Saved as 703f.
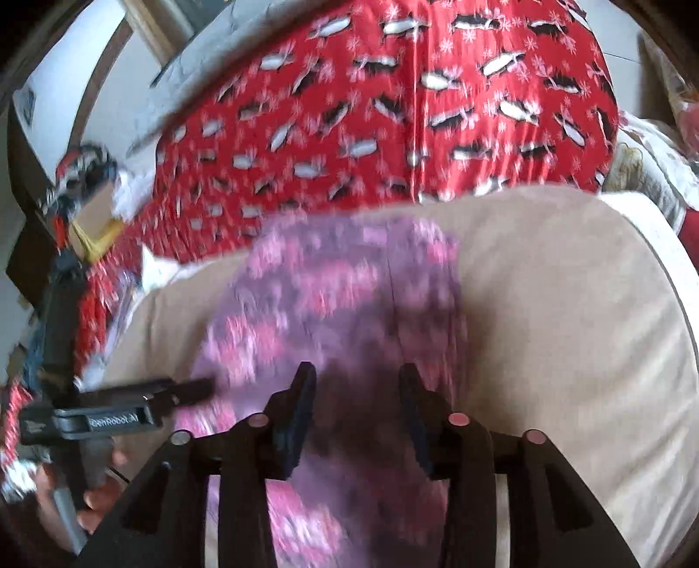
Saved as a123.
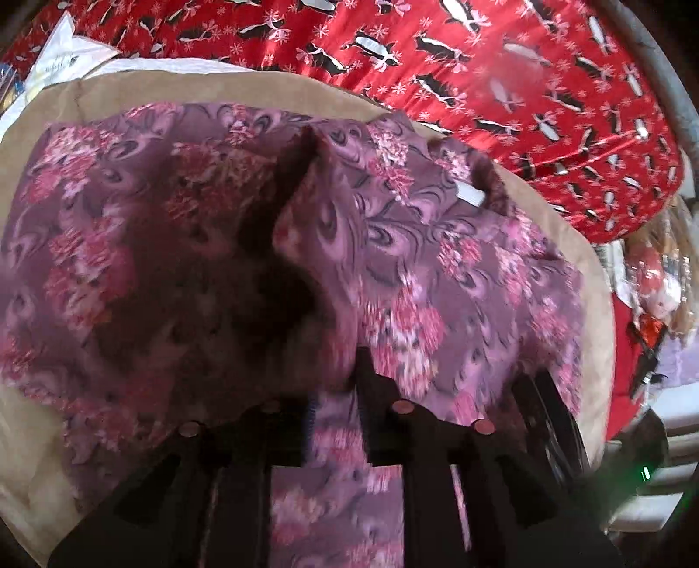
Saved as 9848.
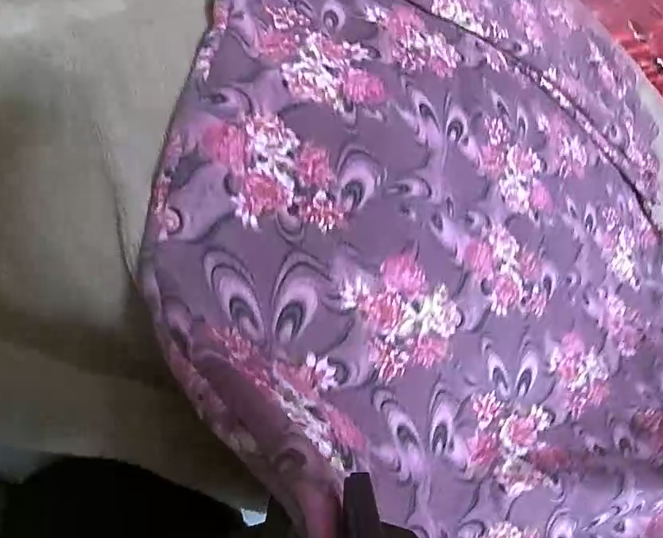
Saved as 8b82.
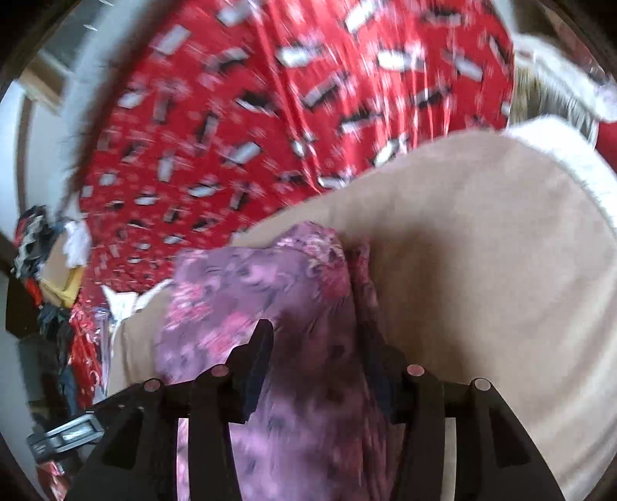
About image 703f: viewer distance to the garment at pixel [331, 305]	18.7cm.
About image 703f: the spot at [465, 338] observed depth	16.5cm.
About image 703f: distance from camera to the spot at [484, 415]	13.2cm.
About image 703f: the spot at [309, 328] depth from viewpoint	18.2cm.
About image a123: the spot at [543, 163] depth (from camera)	24.2cm.
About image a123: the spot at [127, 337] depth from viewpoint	9.5cm.
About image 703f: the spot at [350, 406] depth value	14.4cm.
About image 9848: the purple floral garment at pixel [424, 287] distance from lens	24.9cm.
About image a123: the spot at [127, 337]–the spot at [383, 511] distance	16.3cm.
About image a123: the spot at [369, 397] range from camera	8.5cm.
